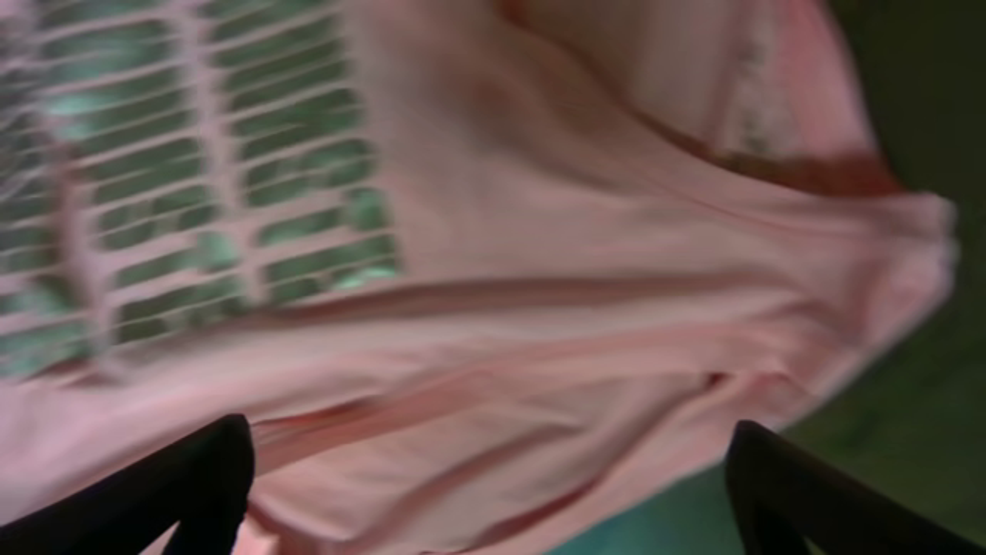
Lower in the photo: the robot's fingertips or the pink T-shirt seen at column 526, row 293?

The robot's fingertips

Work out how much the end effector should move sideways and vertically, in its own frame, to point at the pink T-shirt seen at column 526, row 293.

Right by 1.5 cm and down by 2.6 cm

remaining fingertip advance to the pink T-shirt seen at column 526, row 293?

12.2 cm

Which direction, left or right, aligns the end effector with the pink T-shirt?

Right

